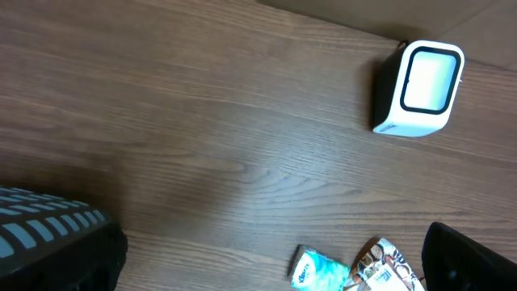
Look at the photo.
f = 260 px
<question>Would taping a card over the right half of the image leave the scanner mostly uncovered?</question>
<answer>no</answer>
<question>If you extend the line from the teal packet near (317, 269) through the scanner beyond the scanner, does it keep heading left or right horizontally?</question>
<answer>right</answer>
<question>Would the printed pouch be in the half of this photo touching the neighbouring image if the neighbour went on the left?</question>
<answer>no</answer>
<question>If someone looks at this photo as it is, which side, right or left, should they search for the printed pouch?</question>
<answer>right</answer>
